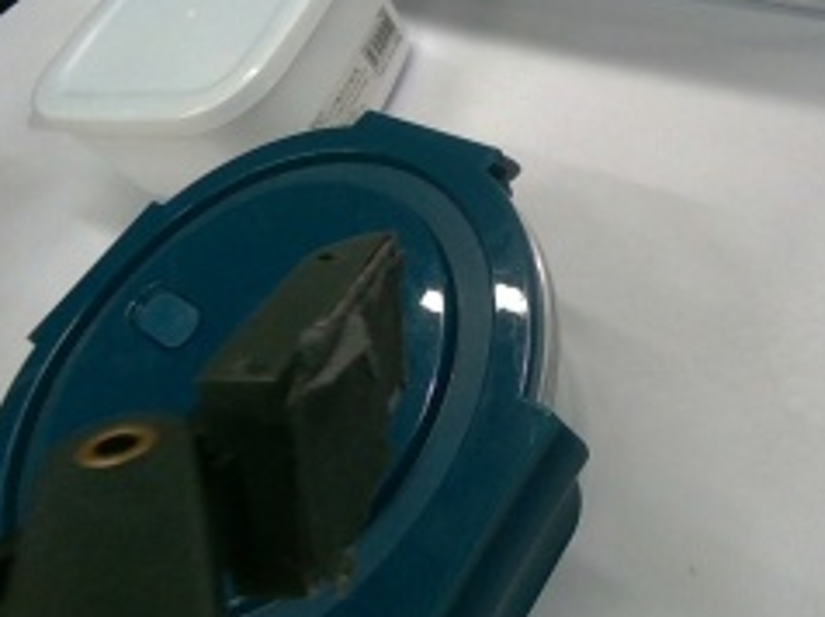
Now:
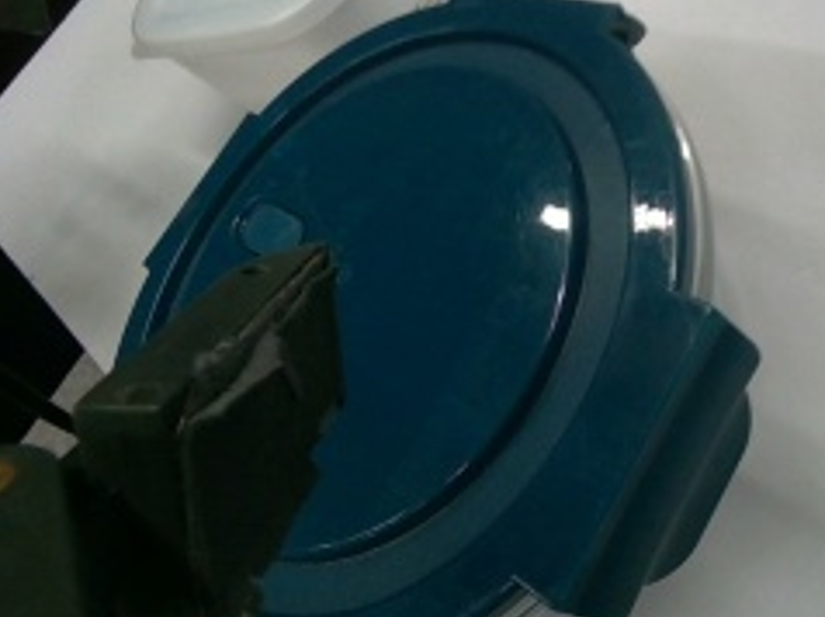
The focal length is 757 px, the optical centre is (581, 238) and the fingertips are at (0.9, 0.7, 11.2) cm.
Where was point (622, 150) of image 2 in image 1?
[490, 275]
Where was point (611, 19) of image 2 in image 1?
[492, 159]
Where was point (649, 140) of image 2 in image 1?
[513, 269]
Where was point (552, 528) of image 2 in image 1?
[403, 595]
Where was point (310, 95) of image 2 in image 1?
[216, 192]
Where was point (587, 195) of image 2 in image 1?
[458, 309]
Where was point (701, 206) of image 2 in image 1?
[551, 327]
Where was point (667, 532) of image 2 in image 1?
[501, 602]
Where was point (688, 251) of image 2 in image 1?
[536, 364]
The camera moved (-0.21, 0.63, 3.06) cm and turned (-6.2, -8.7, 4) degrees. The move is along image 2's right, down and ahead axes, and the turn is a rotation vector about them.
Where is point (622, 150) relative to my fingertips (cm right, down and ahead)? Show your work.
In image 1: (490, 275)
Lens distortion: small
Corrected for the turn = (490, 275) rotated by (6.2, 8.7, -4) degrees = (605, 195)
Disparity in y = 195 - 150 = 45 px
Pixels from centre = 195 - 238 = -43 px
Depth = (focal length × move down - pixels from centre × move ahead) / disparity = (757 × 0.63 - (-43) × 3.06) / 45 = (476.91 - (-131.58)) / 45 = 608.49 / 45 = 13.5 cm
Right of the camera = (x - centre x) × depth / focal length = (622 - 581) × 13.5 / 757 = 0.7 cm
Down from the camera = (y - centre y) × depth / focal length = (150 - 238) × 13.5 / 757 = -1.6 cm
Offset = (right, down, depth) - fingertips = (0.7, -1.6, 13.5) - (0.9, 0.7, 11.2) = (-0.2, -2.3, 2.3) cm
Between the fingers? no
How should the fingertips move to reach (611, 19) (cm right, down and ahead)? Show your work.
In image 1: (492, 159)
Lens distortion: small
Corrected for the turn = (492, 159) rotated by (6.2, 8.7, -4) degrees = (599, 78)
Disparity in y = 78 - 19 = 59 px
Pixels from centre = 78 - 238 = -160 px
Depth = (focal length × move down - pixels from centre × move ahead) / disparity = (757 × 0.63 - (-160) × 3.06) / 59 = (476.91 - (-489.6)) / 59 = 966.51 / 59 = 16.4 cm
Right of the camera = (x - centre x) × depth / focal length = (611 - 581) × 16.4 / 757 = 0.6 cm
Down from the camera = (y - centre y) × depth / focal length = (19 - 238) × 16.4 / 757 = -4.7 cm
Offset = (right, down, depth) - fingertips = (0.6, -4.7, 16.4) - (0.9, 0.7, 11.2) = (-0.3, -5.4, 5.2) cm
Between the fingers? no
